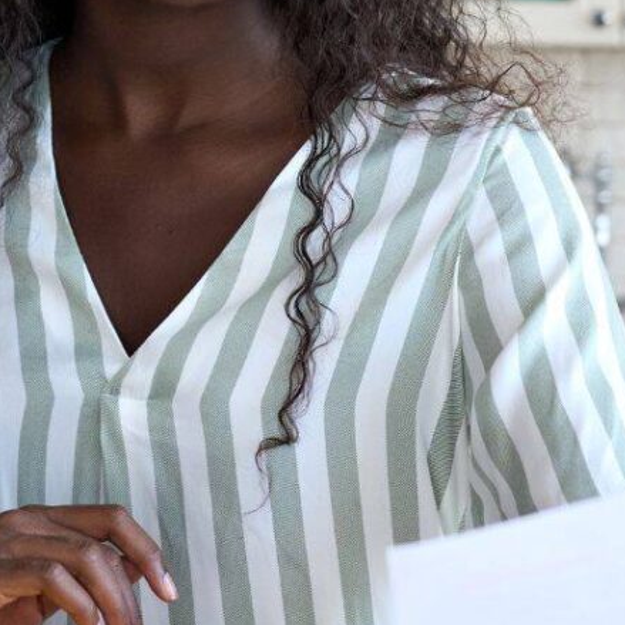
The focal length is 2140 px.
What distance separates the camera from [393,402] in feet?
5.12

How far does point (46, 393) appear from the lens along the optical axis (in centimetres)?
163

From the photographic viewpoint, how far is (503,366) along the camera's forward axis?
146 centimetres

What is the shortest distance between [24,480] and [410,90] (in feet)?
1.37

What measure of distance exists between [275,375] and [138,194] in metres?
0.21

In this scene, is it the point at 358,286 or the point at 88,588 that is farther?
the point at 358,286

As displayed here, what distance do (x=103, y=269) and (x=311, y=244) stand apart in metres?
0.17

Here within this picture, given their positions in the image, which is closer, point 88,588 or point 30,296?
point 88,588

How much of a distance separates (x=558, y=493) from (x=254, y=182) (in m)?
0.37

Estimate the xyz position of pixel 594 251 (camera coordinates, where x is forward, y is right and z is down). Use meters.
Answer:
(1.51, 0.20, -0.04)

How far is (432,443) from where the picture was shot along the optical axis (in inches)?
61.3

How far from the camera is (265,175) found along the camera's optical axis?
1639 mm

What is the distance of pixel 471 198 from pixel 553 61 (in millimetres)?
2414

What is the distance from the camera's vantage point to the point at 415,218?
157cm

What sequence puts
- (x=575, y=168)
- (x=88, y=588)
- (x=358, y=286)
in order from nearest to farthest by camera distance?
(x=88, y=588) → (x=358, y=286) → (x=575, y=168)

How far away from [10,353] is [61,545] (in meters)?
0.34

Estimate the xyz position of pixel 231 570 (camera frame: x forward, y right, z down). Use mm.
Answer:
(1591, -59, 188)

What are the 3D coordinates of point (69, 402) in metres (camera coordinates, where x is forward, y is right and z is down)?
(1.62, -0.18, 0.07)

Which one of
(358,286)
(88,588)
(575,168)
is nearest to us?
(88,588)

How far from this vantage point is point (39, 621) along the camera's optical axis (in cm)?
138

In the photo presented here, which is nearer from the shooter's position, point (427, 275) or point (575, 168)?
point (427, 275)

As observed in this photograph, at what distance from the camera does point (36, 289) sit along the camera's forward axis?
65.6 inches

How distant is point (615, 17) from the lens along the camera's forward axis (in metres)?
3.68
